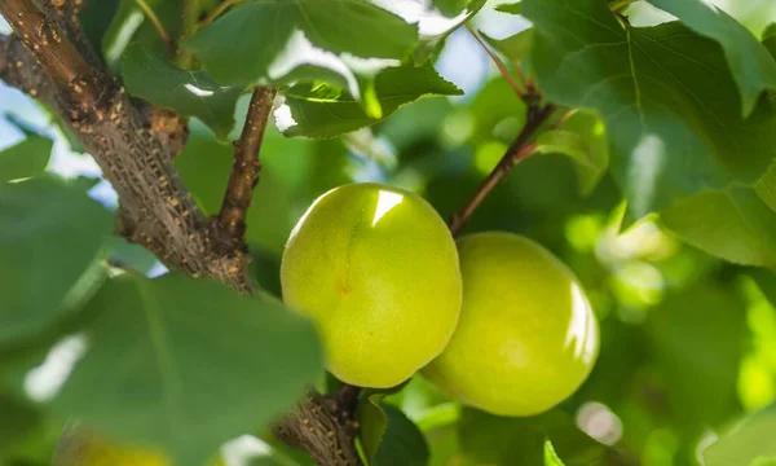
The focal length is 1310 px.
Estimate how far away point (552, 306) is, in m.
0.304
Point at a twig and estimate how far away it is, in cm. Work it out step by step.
Position in the image: (246, 165)
Edge pixels: (229, 236), (265, 87)
Apparent size = √((265 - 229)² + (236 - 87)²) = 153 px
Physical size ≈ 3.3 cm
Depth = focal length × physical size / apparent size = 1310 × 3.3 / 153 = 28.3 cm
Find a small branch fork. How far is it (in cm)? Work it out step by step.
Position in the image: (517, 143)
Edge pixels: (458, 233), (530, 80)
Apparent size = √((530 - 458)² + (233 - 80)²) = 169 px
Physical size ≈ 4.1 cm
Depth = focal length × physical size / apparent size = 1310 × 4.1 / 169 = 31.8 cm
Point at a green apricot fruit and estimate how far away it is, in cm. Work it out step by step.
Position in the image: (374, 282)
Edge pixels: (345, 187), (402, 381)
Apparent size = √((402 - 345)² + (381 - 187)²) = 202 px
Physical size ≈ 4.2 cm
Depth = focal length × physical size / apparent size = 1310 × 4.2 / 202 = 27.2 cm
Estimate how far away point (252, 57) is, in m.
0.232
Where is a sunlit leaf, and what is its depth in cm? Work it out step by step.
Position in the image: (345, 108)
Edge pixels: (277, 121), (453, 84)
Apparent size = √((453 - 277)² + (121 - 84)²) = 180 px
Physical size ≈ 3.8 cm
Depth = focal length × physical size / apparent size = 1310 × 3.8 / 180 = 27.7 cm
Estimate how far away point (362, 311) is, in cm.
26.9
